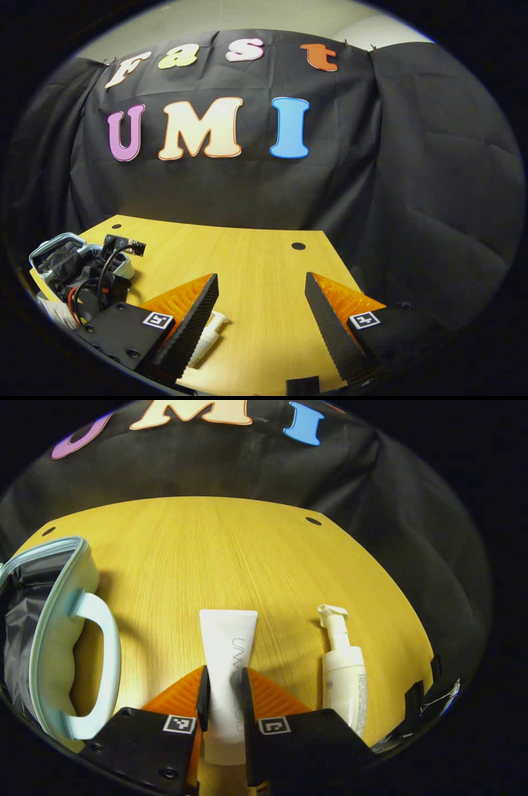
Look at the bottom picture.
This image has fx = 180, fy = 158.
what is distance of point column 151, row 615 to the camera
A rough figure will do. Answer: 0.16 m
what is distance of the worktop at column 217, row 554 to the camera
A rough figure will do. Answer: 0.26 m
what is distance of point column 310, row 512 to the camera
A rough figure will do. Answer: 0.60 m
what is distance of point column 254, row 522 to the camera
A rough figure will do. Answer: 0.38 m
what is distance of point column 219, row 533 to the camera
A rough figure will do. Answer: 0.31 m
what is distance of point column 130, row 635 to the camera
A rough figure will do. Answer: 0.14 m
